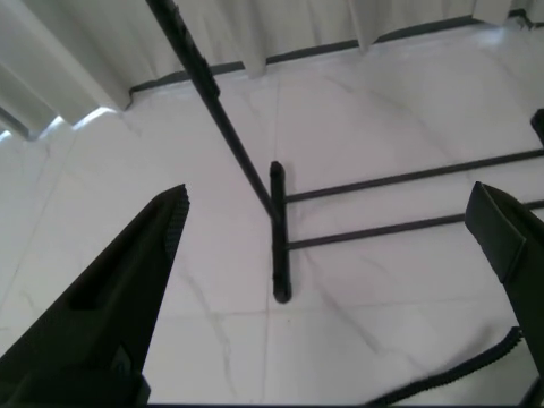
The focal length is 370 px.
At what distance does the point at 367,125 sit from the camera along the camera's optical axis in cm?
105.7

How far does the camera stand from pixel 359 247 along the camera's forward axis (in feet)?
2.861

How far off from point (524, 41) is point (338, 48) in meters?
0.571

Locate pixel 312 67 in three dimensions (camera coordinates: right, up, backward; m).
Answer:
(0.139, 0.468, -1.253)

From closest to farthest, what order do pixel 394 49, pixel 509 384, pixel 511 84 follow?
1. pixel 509 384
2. pixel 511 84
3. pixel 394 49

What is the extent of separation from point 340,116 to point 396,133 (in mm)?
180

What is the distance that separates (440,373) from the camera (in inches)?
27.11

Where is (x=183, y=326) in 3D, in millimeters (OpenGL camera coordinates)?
(-212, -296, -898)

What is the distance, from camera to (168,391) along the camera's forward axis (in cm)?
82.7

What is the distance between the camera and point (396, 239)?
0.855 metres

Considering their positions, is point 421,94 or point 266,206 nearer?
point 266,206

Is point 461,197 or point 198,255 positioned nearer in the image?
point 461,197

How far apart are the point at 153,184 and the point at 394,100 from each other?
2.563 ft

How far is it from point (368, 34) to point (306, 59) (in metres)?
0.226

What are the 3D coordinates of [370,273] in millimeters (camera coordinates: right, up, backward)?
(226, -161, -832)

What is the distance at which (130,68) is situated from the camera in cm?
138.3

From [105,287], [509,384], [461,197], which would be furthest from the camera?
[461,197]

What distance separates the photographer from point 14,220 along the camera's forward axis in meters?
1.252

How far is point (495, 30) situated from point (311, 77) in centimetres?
60.2

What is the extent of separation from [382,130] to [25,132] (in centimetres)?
131.7

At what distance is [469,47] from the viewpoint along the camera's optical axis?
3.617 ft

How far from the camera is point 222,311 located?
35.06 inches
